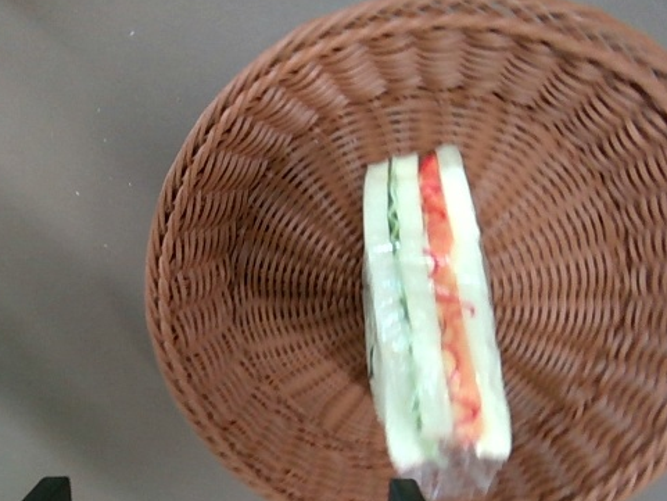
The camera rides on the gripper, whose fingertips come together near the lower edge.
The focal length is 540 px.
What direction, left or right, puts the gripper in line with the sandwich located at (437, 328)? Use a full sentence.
For alignment with the sandwich located at (437, 328), the direction of travel is right.

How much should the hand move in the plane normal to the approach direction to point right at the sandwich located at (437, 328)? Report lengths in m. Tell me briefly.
It's 0.081 metres to the right and 0.036 metres up.

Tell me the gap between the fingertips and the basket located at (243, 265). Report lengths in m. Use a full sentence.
The straight-line distance between the gripper tips and the basket located at (243, 265) is 0.180 metres.

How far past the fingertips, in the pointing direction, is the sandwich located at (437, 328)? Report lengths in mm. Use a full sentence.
The axial distance from the jaws to the sandwich located at (437, 328) is 68 millimetres.

